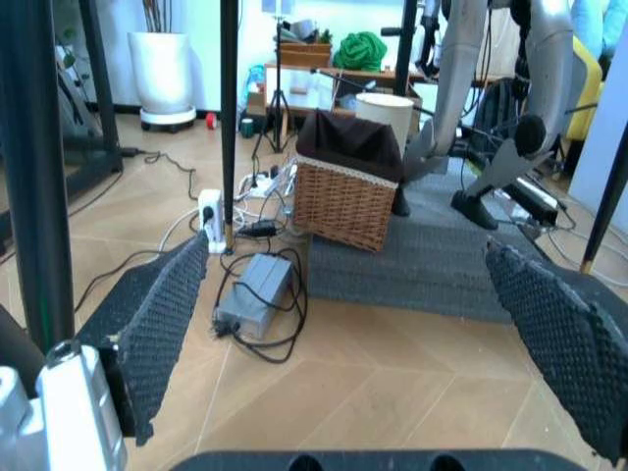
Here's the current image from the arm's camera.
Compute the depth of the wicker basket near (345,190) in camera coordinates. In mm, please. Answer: 935 mm
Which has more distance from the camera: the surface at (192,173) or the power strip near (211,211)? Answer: the surface at (192,173)
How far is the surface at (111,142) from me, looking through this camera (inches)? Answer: 64.2 in
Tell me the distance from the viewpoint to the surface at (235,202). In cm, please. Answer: 146.9 cm
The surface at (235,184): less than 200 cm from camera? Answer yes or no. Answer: yes
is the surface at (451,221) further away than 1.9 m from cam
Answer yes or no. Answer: no
